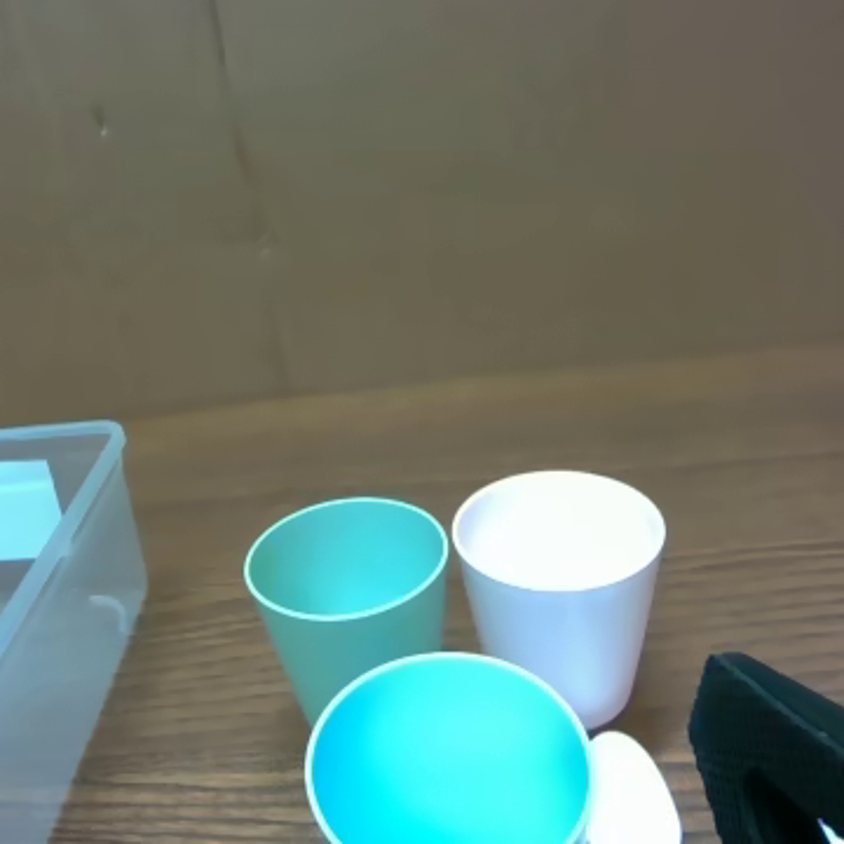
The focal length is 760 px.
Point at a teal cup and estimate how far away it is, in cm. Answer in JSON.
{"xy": [345, 563], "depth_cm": 33.2}
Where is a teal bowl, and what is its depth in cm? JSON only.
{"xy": [451, 739], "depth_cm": 24.1}
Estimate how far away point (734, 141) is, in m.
0.523
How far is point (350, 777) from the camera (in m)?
0.225
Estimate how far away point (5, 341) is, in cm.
64.1
